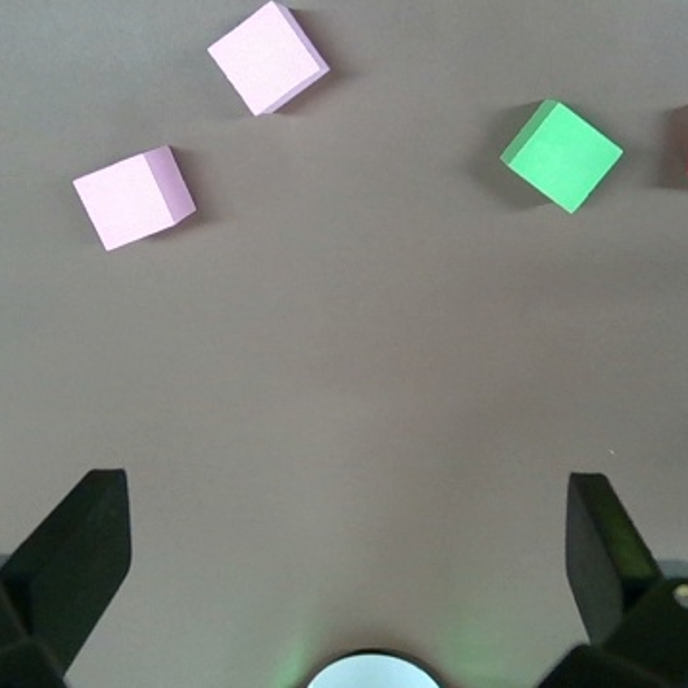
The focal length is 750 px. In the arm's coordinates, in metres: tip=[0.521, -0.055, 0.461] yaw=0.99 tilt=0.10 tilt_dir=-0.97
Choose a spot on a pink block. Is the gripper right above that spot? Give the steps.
Pink block: at (270, 62)
Spot straight below the gripper: (402, 210)
Offset right in the image ≈ -0.093 m
Offset up in the image ≈ 0.120 m
Image right, in the arm's axes = (cos(yaw), sin(yaw)) = (cos(0.99), sin(0.99)) = (0.549, 0.836)
Image up, in the arm's axes = (-sin(yaw), cos(yaw)) = (-0.836, 0.549)
Move = offset right × image right + offset up × image up = -0.093 × (0.549, 0.836) + 0.120 × (-0.836, 0.549) = (-0.151, -0.012) m
Target = tip + move = (0.521, -0.055) + (-0.151, -0.012) = (0.370, -0.067) m
Length of the move = √((-0.151)² + (-0.012)²) = 0.151 m
Lined up (within 0.02 m)? 0.151 ≥ 0.02, so no
